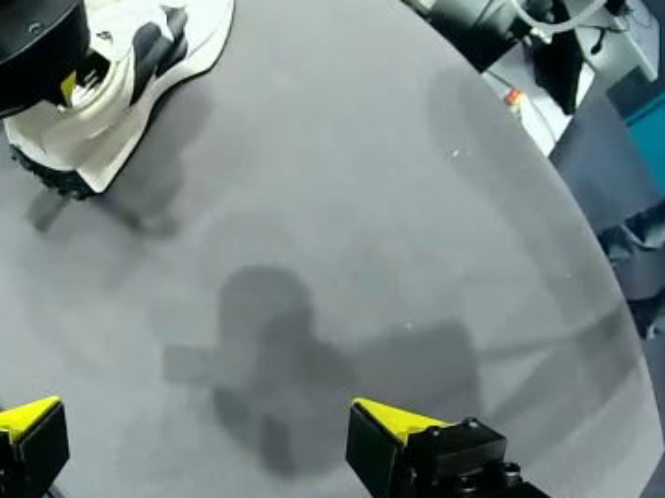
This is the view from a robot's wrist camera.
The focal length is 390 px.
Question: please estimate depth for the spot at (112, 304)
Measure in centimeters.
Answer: approximately 26.5 cm

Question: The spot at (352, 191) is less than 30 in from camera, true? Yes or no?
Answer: yes

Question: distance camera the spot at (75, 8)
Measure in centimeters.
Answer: approximately 9.6 cm

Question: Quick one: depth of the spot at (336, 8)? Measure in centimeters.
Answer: approximately 38.6 cm

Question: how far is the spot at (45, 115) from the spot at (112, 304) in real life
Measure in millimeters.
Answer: approximately 153 mm

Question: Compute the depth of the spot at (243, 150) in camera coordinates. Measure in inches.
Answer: approximately 12.6 in

